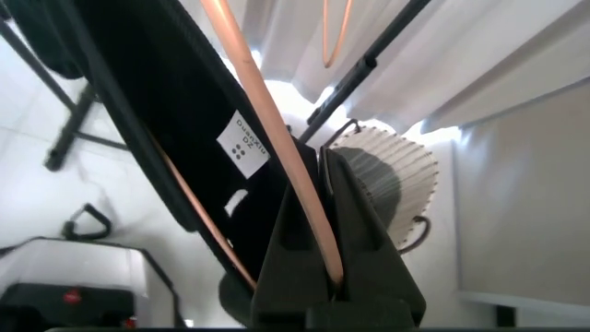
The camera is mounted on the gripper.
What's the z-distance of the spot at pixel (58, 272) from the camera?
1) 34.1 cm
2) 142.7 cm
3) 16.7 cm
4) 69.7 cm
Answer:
4
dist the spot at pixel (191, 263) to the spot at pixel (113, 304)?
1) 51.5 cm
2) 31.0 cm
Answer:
2
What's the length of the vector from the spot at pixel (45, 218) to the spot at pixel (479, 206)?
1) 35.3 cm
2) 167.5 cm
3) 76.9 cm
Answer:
2
